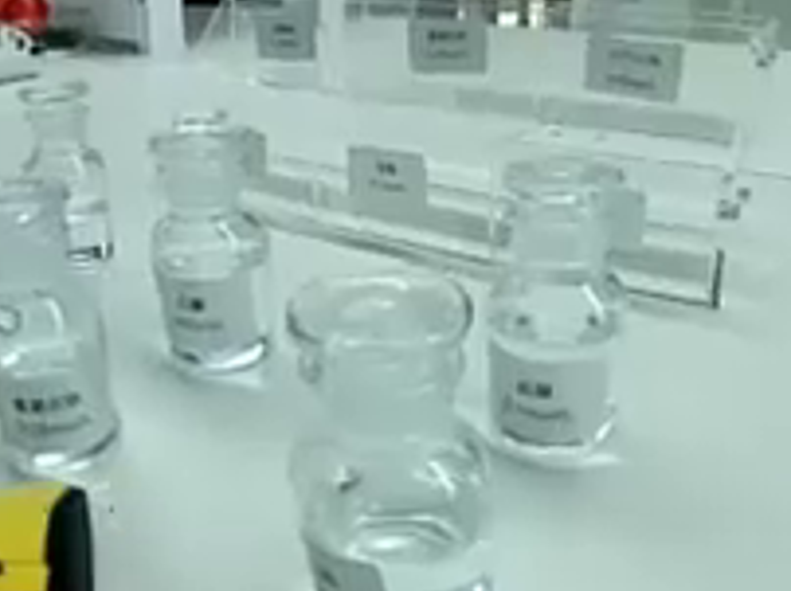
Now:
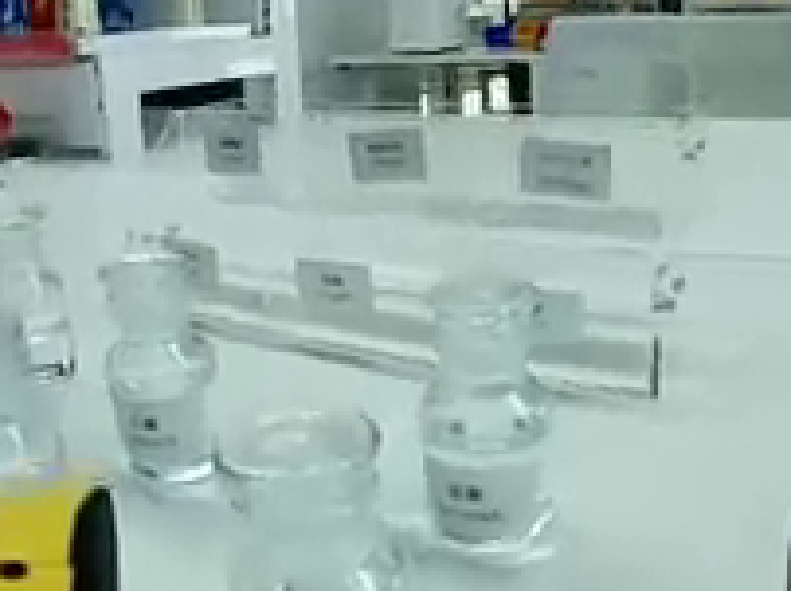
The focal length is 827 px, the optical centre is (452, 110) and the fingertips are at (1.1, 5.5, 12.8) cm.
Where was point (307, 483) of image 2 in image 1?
[390, 356]
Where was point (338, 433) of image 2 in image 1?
[428, 303]
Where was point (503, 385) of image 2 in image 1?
[578, 274]
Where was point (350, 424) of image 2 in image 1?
[441, 294]
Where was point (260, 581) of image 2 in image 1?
[321, 470]
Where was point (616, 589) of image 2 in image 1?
[677, 500]
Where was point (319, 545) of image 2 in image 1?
[390, 432]
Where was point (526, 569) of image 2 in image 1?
[588, 473]
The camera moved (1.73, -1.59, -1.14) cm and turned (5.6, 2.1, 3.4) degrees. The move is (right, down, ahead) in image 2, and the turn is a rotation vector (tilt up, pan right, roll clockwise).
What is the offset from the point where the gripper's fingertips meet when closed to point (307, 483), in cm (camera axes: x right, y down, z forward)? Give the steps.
In image 1: (390, 356)
Lens distortion: too large to triangulate
Estimated depth ≈ 15.8 cm
Right of the camera ≈ -3.0 cm
Down from the camera ≈ 7.8 cm
From the fingertips = (right, down, depth) - fingertips = (-3.0, 7.8, 15.8) - (1.1, 5.5, 12.8) = (-4.1, 2.3, 3.0) cm
Between the fingers? no
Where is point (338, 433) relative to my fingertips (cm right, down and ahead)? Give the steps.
In image 1: (428, 303)
Lens distortion: too large to triangulate
Estimated depth ≈ 17.6 cm
Right of the camera ≈ -2.6 cm
Down from the camera ≈ 7.3 cm
From the fingertips = (right, down, depth) - fingertips = (-2.6, 7.3, 17.6) - (1.1, 5.5, 12.8) = (-3.7, 1.8, 4.8) cm
Between the fingers? no
